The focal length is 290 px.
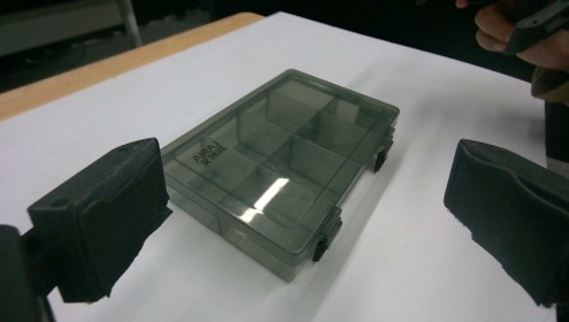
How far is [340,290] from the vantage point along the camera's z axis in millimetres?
199

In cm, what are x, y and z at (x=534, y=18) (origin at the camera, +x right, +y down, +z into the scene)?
(17.7, -10.1, 20.5)

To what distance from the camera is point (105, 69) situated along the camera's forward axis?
17.26 inches

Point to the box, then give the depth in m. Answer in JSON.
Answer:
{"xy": [282, 161], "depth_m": 0.257}

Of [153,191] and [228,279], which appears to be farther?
[228,279]

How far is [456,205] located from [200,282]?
0.560 ft

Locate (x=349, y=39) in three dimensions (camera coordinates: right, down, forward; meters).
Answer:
(0.123, -0.230, 0.549)

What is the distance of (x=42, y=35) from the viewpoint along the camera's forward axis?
129.5 cm

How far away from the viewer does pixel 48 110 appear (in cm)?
32.4

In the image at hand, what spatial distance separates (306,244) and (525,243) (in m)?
0.12

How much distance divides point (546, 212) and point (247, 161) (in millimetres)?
186

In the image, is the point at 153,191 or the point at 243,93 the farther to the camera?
the point at 243,93

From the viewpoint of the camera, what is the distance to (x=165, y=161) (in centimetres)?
21.5

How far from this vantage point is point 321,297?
0.20m

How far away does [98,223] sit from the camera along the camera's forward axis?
0.199 feet

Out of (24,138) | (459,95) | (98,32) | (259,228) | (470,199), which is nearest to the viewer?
(470,199)

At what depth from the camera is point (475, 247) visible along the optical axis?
23.2cm

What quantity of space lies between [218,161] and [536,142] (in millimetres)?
372
